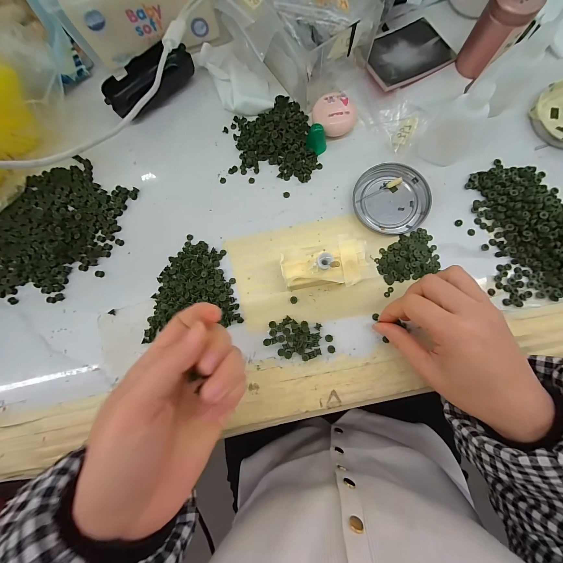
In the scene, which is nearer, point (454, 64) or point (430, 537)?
point (430, 537)

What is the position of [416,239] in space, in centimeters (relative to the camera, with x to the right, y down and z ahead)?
(14.3, -4.4, 26.6)

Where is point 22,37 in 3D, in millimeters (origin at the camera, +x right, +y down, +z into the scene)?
(-263, -247, 256)

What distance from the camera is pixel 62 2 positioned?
0.843 feet

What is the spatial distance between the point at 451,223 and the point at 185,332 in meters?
0.283

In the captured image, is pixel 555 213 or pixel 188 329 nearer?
pixel 188 329

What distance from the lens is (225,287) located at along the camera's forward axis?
27.4cm

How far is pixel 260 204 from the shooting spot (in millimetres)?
292

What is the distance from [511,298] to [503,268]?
32 millimetres

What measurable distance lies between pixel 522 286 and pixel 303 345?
22.7 cm

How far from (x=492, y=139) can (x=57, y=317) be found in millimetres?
526

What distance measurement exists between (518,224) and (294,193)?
23.1 cm

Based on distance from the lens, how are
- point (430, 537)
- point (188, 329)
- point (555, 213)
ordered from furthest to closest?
point (555, 213)
point (430, 537)
point (188, 329)

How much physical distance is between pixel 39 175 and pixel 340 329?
40.4 centimetres

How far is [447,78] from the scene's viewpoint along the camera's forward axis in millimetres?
294

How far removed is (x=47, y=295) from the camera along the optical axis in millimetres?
287

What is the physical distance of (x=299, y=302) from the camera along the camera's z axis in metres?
0.269

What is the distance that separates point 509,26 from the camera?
0.243 m

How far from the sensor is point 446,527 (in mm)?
187

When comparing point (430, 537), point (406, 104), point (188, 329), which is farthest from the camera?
point (406, 104)

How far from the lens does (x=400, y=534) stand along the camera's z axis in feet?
0.612

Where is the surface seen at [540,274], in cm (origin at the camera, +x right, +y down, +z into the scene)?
(26.0, -0.7, 25.3)
